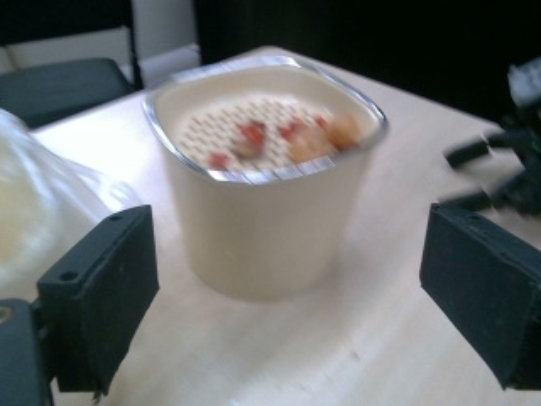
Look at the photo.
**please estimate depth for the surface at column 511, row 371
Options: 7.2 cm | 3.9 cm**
7.2 cm

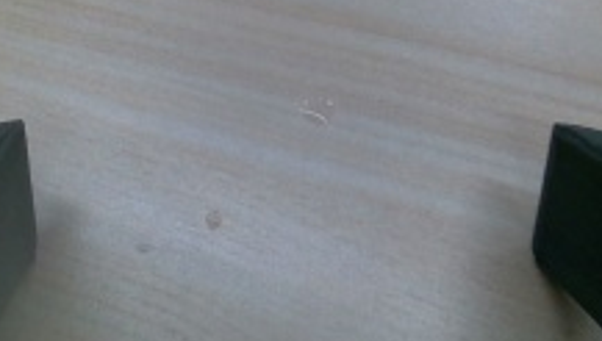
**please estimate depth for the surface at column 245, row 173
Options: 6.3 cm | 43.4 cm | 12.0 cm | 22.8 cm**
12.0 cm

